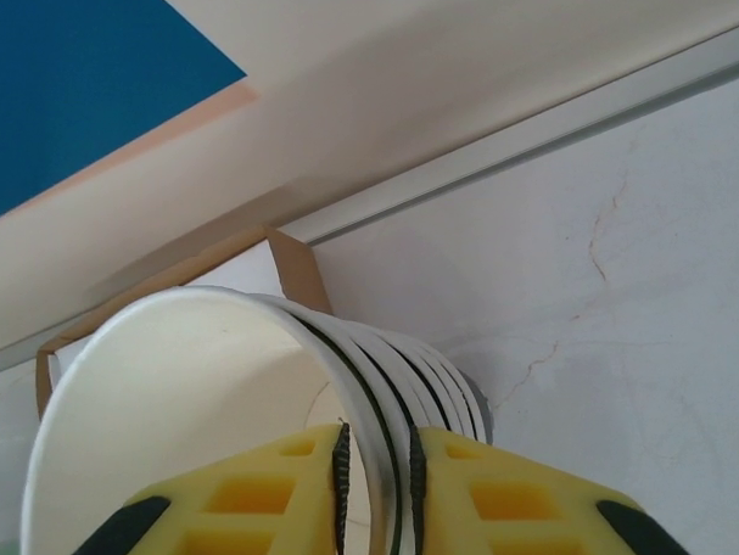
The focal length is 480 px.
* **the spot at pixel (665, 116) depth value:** 26.5 cm
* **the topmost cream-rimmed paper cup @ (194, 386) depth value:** 13.5 cm
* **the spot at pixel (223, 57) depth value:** 20.9 cm
